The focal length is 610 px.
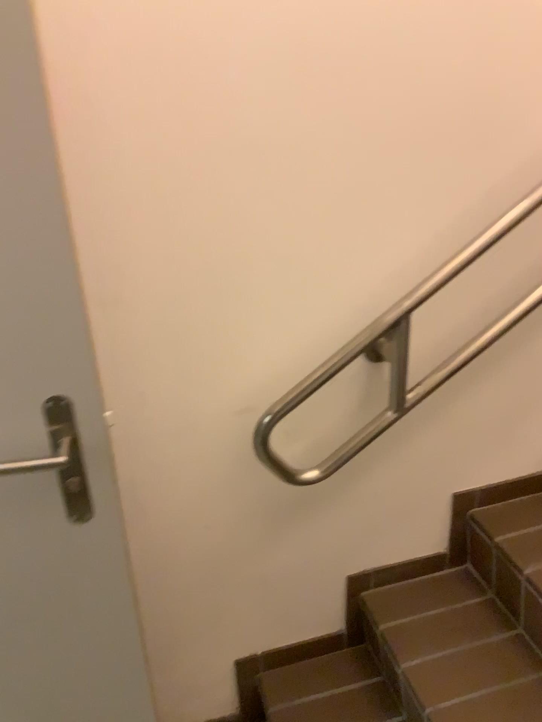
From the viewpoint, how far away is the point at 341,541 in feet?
4.60

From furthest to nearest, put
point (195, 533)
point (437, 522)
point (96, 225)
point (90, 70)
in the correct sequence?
1. point (437, 522)
2. point (195, 533)
3. point (96, 225)
4. point (90, 70)

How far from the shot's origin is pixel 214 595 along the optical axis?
1.35 m

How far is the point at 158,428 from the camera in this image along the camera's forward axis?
1.16 meters

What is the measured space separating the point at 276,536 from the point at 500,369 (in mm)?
616

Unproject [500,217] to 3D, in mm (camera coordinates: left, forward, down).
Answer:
(-420, 1105, -248)

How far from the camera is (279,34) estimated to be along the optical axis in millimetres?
942

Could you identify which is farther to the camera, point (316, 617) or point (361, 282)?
point (316, 617)

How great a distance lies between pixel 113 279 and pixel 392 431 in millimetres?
677

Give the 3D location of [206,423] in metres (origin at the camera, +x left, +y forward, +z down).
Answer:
(0.12, 1.17, 0.14)

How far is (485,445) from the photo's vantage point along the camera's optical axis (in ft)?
4.65

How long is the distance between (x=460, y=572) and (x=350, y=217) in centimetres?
95

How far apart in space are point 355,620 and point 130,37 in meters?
1.30

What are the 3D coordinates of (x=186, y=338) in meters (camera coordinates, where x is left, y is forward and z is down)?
(0.15, 1.10, -0.03)

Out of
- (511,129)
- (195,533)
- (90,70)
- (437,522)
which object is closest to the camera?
(90,70)

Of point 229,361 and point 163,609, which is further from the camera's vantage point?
point 163,609

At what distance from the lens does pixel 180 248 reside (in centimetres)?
103

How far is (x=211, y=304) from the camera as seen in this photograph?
1.09 meters

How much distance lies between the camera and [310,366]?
1.19 meters

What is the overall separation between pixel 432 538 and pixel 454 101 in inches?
39.2

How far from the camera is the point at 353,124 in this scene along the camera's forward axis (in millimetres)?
1031

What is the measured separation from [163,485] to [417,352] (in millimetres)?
580
